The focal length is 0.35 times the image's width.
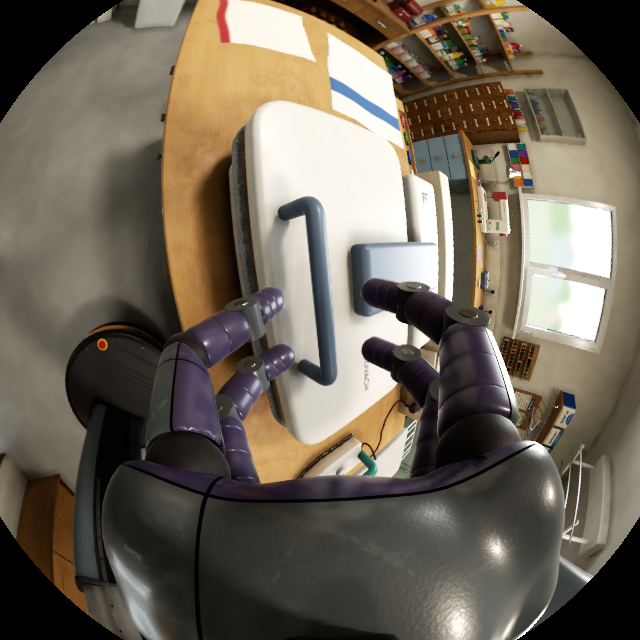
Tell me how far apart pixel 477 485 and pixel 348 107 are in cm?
65.1

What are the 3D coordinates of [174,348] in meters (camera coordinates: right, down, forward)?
(-0.056, 0.011, 0.074)

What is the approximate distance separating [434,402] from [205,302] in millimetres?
313

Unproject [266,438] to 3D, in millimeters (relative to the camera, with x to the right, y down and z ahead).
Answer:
(-112, 249, 422)

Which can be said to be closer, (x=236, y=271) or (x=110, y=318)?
(x=236, y=271)

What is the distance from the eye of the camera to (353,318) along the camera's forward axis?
1.046ft

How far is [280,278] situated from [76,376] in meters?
1.018

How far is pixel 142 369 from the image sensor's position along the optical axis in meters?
0.715

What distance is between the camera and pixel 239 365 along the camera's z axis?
0.140 metres

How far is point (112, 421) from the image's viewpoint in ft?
1.821

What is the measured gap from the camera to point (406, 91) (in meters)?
1.669

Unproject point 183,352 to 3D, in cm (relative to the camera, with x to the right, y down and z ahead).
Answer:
(-5.1, 1.2, 7.3)

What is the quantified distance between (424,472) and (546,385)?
2.920 meters

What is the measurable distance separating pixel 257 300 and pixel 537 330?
2594mm

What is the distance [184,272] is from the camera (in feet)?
0.901

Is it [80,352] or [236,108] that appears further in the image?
[80,352]

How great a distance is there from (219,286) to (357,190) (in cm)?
24.3

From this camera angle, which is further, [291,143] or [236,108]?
[236,108]

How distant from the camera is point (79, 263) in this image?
0.604m

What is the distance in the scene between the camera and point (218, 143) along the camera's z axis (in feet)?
0.821

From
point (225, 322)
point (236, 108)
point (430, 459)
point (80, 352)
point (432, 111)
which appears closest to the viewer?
point (430, 459)

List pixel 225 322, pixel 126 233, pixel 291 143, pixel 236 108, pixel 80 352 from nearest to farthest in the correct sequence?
pixel 225 322, pixel 291 143, pixel 236 108, pixel 80 352, pixel 126 233

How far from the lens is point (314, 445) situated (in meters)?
0.524
